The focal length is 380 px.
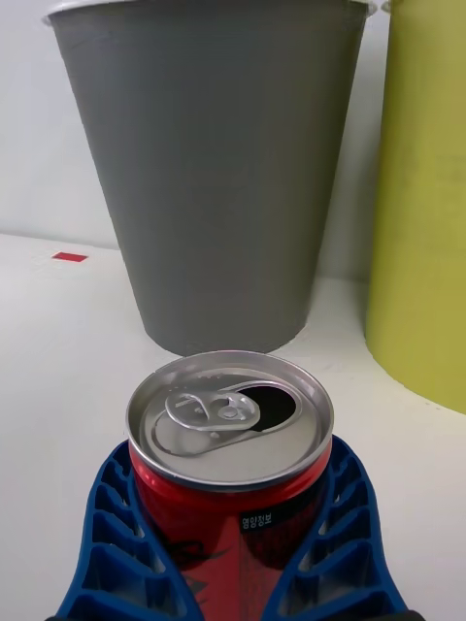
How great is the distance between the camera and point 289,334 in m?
0.322

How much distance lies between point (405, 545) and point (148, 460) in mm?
155

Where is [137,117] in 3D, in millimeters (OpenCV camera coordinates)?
(-49, -104, 201)

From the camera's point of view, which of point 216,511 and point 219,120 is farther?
point 219,120

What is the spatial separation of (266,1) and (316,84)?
51 millimetres

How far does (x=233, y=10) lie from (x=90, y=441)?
244 millimetres

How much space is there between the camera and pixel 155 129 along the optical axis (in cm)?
20.3

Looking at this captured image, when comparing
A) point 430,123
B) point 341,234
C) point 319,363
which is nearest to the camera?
point 430,123

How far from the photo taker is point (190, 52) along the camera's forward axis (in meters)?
0.177

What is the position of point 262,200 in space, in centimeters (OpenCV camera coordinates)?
(2.0, -6.9, 23.3)

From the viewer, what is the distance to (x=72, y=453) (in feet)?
0.759

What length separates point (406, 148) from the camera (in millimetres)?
209

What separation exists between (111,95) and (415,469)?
266 mm

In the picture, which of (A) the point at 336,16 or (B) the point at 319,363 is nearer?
(A) the point at 336,16

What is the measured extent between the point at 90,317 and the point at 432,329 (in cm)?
28.8

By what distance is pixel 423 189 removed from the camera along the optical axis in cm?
20.5

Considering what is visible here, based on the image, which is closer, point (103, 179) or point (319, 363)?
point (103, 179)

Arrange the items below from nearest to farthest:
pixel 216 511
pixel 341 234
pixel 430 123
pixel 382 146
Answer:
pixel 216 511 < pixel 430 123 < pixel 382 146 < pixel 341 234

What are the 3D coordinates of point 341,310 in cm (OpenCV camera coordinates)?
(10.7, -0.3, 36.4)

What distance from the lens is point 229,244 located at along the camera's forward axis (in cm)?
24.6

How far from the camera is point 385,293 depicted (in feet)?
0.874

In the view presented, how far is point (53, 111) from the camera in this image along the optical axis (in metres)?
0.437

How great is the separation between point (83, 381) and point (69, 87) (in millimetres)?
335
